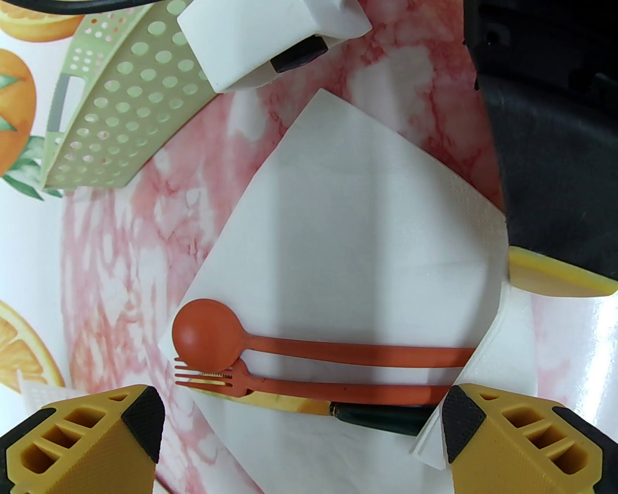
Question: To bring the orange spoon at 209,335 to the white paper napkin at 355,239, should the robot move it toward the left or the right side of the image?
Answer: right

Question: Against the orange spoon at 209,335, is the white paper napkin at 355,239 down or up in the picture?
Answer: up

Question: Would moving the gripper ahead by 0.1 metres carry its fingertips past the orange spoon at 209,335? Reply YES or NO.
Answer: YES

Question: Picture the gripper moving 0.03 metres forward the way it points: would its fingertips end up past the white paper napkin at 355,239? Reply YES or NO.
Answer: NO

